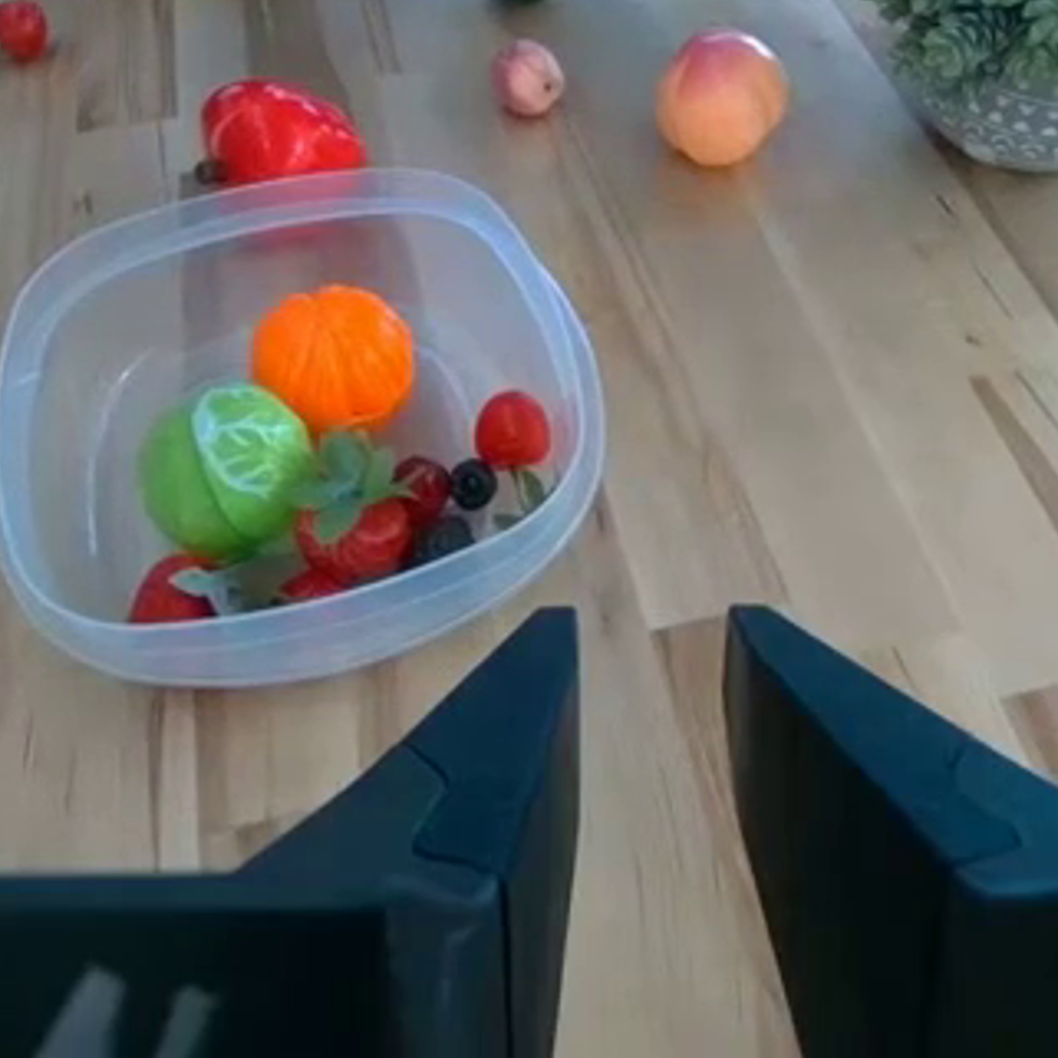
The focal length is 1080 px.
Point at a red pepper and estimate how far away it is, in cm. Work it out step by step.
Pixel: (275, 133)
Endpoints: (202, 131), (354, 131)
Size in the image = 354 - 202 = 152 px
Physical size ~ 5.5 cm
Depth = focal length * physical size / size in the image = 1080 * 5.5 / 152 = 39.1 cm
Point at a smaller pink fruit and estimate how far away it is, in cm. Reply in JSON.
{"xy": [525, 67], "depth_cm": 45.3}
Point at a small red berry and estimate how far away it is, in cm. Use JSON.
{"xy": [512, 416], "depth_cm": 33.3}
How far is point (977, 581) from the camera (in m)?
0.328
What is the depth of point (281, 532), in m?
0.299
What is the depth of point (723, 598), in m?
0.324
